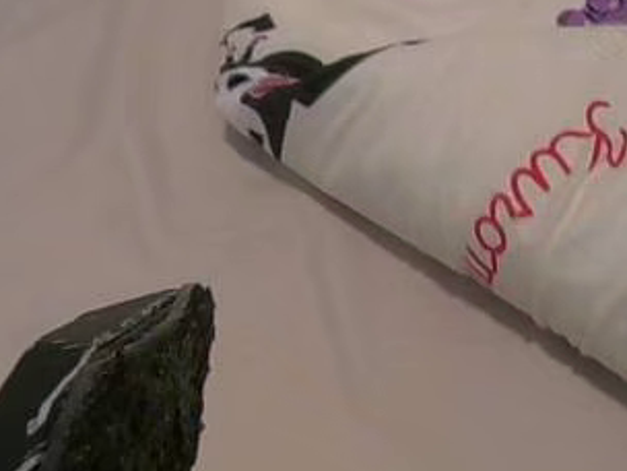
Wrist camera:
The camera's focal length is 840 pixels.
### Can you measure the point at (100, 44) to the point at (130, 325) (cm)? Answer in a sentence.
From the point at (100, 44) to the point at (130, 325) it is 66.2 cm.

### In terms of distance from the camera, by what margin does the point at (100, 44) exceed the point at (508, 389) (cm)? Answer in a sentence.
Compared with the point at (508, 389), the point at (100, 44) is farther from the lens by 29.4 cm.

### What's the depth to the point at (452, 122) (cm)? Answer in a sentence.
The range from the camera to the point at (452, 122) is 43.4 cm.

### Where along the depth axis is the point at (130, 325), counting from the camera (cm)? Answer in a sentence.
The camera is separated from the point at (130, 325) by 9.0 cm.

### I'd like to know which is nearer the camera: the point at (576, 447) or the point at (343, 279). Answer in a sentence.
Of the point at (576, 447) and the point at (343, 279), the camera is closer to the point at (576, 447).

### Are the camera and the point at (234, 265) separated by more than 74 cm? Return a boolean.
False

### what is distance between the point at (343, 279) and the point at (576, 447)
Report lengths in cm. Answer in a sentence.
A straight line from the point at (343, 279) to the point at (576, 447) would be 15.9 cm long.

